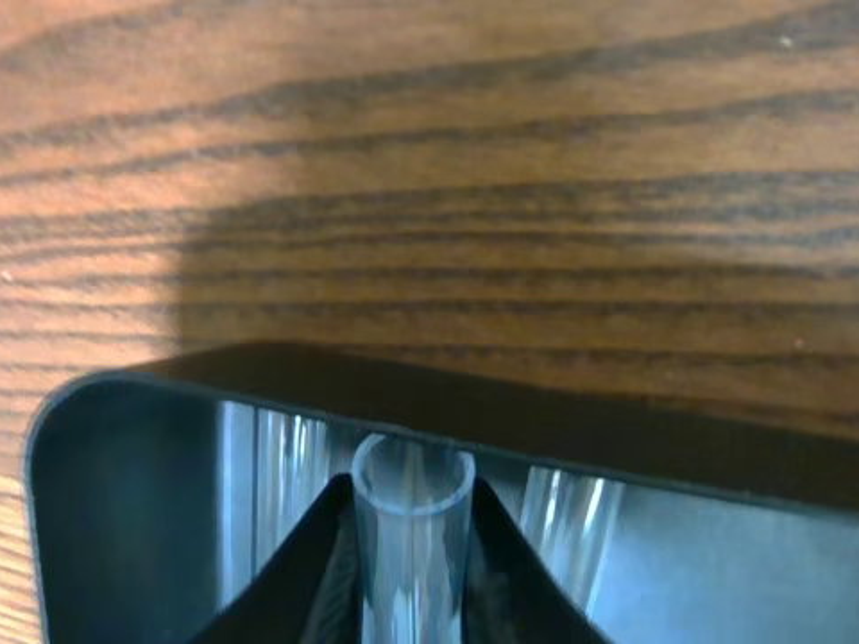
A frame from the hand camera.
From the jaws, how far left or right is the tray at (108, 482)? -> Best guess: 5.7 cm to the left.
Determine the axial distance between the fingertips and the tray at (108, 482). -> 0.9 cm.
